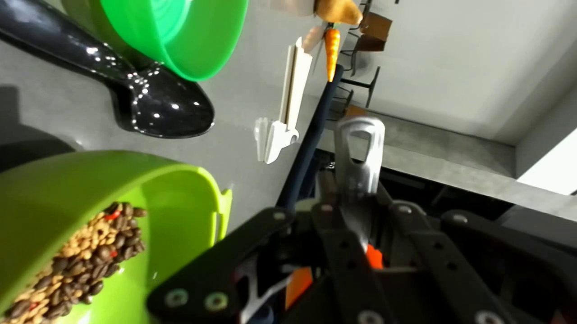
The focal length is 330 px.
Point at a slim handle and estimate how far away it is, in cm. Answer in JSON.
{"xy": [34, 24], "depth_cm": 14.2}
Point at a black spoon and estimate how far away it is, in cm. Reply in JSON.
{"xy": [171, 106], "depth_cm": 24.2}
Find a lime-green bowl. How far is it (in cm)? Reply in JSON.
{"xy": [57, 190], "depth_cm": 11.3}
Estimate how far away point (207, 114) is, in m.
0.269
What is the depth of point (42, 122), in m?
0.175
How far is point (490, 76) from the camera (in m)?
3.826
